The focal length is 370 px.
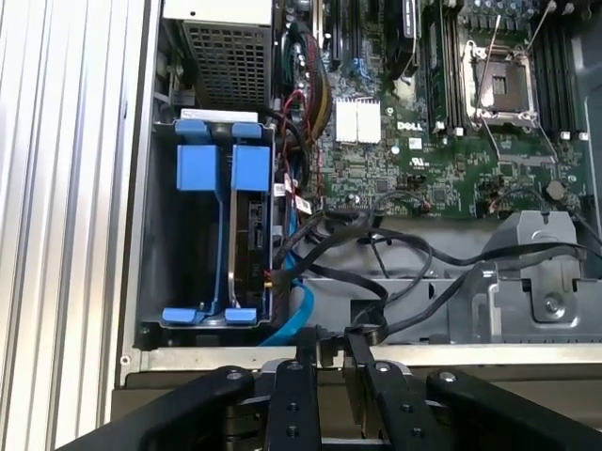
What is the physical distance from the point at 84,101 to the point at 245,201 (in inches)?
10.25

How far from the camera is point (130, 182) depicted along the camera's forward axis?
0.194 metres

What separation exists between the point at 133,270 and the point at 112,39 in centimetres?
30.7

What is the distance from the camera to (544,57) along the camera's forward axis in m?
0.398

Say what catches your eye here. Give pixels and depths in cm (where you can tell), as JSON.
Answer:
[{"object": "circuit board", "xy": [395, 141], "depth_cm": 37.0}, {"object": "blue wire", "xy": [307, 305]}]

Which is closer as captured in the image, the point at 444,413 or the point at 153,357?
the point at 444,413

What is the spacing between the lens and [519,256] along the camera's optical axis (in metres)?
0.281

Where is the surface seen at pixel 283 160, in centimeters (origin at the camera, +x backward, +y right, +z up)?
(-29.9, -1.3, 5.6)

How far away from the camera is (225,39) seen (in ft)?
0.754

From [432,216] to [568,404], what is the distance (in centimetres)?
20.2

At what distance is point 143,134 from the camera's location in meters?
0.197

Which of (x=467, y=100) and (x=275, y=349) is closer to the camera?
(x=275, y=349)

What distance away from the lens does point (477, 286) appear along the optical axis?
0.226 meters

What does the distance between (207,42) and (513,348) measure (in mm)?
255

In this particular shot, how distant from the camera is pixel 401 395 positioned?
10.0 centimetres

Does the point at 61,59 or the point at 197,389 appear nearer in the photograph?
the point at 197,389

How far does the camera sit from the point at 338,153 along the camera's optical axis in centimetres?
36.0

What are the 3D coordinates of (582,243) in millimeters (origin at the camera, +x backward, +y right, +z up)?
(-371, 284, -13)
